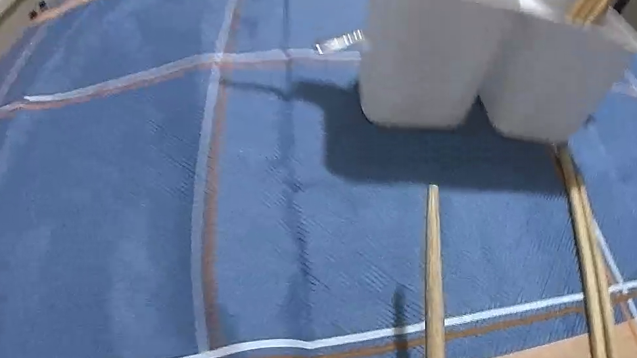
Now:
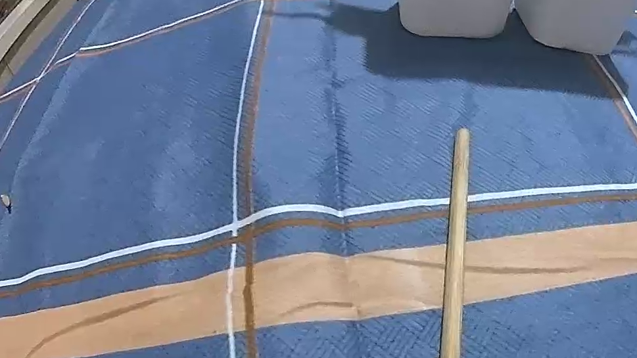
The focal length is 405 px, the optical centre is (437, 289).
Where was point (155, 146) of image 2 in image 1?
[108, 246]
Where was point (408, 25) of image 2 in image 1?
[369, 113]
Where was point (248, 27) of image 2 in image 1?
[200, 100]
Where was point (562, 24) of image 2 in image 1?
[525, 116]
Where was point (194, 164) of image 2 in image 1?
[152, 276]
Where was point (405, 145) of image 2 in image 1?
[369, 265]
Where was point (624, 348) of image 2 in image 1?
out of view
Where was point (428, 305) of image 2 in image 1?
out of view
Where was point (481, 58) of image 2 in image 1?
[442, 154]
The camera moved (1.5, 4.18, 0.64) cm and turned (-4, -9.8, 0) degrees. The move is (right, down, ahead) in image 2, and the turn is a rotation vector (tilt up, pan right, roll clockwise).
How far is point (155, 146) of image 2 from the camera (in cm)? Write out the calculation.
Same point in image 1: (108, 246)
Lens distortion: too large to triangulate
Depth by eye ≈ 16.0 cm
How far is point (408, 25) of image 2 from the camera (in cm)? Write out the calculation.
Same point in image 1: (369, 113)
Lens distortion: too large to triangulate
Depth by eye ≈ 20.4 cm
